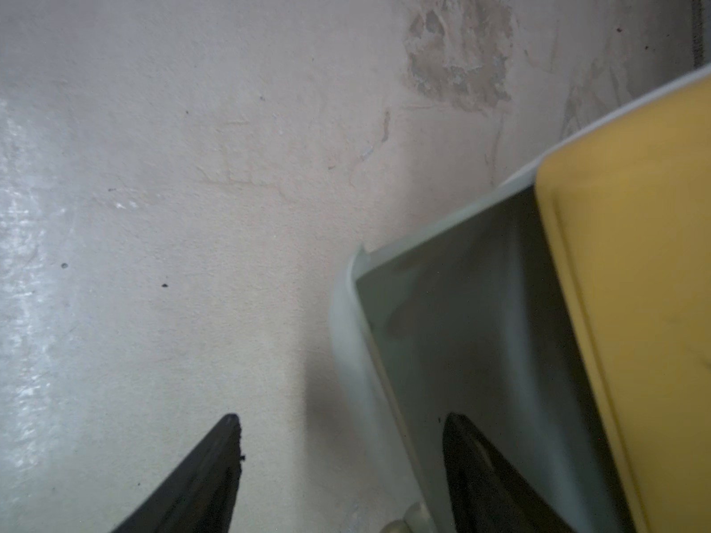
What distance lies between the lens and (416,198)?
18.3 cm

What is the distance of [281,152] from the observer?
153mm

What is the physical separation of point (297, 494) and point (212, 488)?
0.101 m

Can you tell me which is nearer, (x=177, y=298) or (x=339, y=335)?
(x=177, y=298)

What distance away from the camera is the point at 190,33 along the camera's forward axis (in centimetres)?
13.8

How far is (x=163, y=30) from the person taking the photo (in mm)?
134

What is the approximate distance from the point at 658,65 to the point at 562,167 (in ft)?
1.069

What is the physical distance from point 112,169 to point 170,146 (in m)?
0.026

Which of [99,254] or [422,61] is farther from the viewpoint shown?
[422,61]

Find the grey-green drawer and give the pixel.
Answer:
(453, 323)

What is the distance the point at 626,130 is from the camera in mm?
71

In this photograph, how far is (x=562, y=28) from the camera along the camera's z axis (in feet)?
0.750

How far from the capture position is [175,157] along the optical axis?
13.6 centimetres

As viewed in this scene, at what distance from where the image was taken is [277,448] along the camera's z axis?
0.502 ft

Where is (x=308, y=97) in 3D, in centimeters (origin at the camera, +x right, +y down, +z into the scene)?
(-2.5, -8.4, 15.8)

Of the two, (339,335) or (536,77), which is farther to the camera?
(536,77)

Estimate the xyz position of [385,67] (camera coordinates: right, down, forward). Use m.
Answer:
(0.017, -0.108, 0.175)

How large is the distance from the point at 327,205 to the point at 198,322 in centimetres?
8.4
